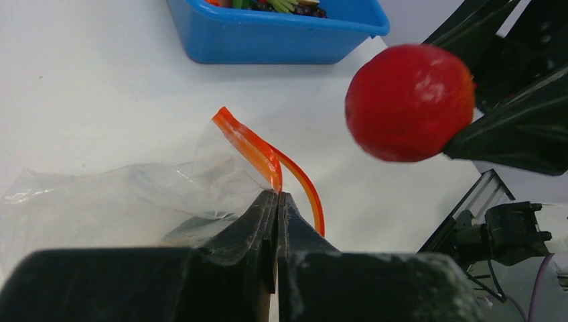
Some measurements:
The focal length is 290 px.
- What's farther from the viewpoint: the zip-top bag @ (x=101, y=202) or the zipper @ (x=251, y=143)?
- The zip-top bag
- Please report the distance between the lens and the point at (x=374, y=41). [cm]
- 74.9 centimetres
- The point at (x=122, y=164) is it farther from camera than the point at (x=360, y=142)?
- Yes
- How far is the zip-top bag @ (x=101, y=202) to the zipper @ (x=251, y=143), in cm?
- 24.7 centimetres
- For this image, determine the depth of the point at (x=5, y=143). [cm]
- 30.5 centimetres
- Estimate the camera's range to the point at (x=50, y=161). [cm]
- 31.7 centimetres
- between the point at (x=127, y=171) and the point at (x=508, y=188) which is further from camera
- The point at (x=508, y=188)
